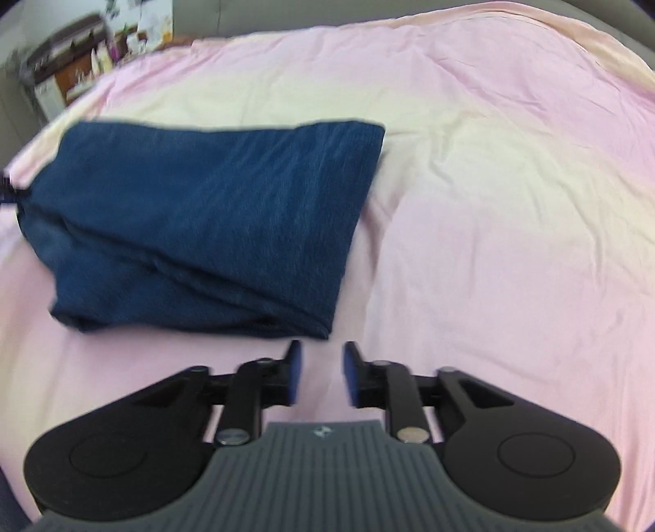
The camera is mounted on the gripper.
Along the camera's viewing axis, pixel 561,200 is 25.4 centimeters out.
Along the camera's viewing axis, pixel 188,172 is 27.9 centimeters out.
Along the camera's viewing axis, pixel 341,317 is 20.6 centimeters out.
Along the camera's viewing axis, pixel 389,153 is 29.9 centimeters out.
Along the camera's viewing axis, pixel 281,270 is 20.6 centimeters out.
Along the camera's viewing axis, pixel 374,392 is 8.9 centimeters out.
